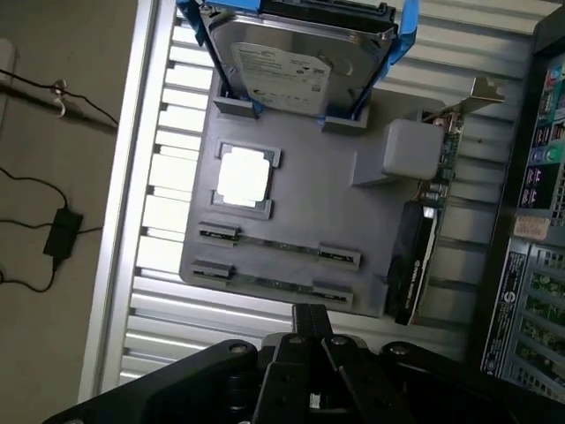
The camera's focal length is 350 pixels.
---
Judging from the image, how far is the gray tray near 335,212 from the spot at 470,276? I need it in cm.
14.6 cm
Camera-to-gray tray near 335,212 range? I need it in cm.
31.8 cm
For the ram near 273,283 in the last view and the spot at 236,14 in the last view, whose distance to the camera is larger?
the ram near 273,283 in the last view
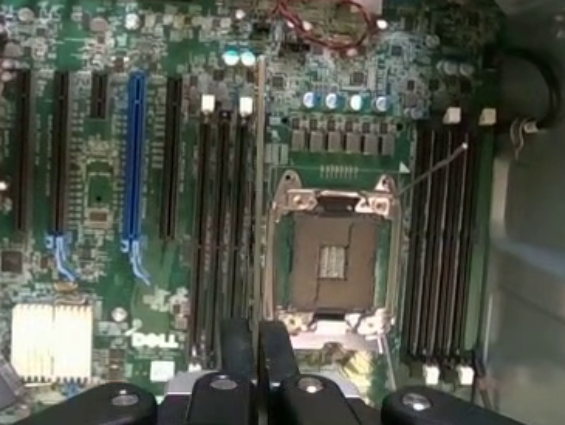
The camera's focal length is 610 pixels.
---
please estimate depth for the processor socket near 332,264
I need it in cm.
36.5 cm
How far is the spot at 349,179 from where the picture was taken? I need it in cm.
36.0 cm
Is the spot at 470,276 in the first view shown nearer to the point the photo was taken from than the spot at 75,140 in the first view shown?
yes
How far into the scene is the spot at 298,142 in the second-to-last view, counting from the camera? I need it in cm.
31.7 cm
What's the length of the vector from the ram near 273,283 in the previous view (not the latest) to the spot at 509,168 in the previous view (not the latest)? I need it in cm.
23.4 cm
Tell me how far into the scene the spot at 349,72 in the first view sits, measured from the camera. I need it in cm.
20.9 cm
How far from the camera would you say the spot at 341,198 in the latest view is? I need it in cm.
36.0 cm
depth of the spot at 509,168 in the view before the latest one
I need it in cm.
30.2 cm
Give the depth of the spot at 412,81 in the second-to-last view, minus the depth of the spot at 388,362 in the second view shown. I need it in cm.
-5.8 cm
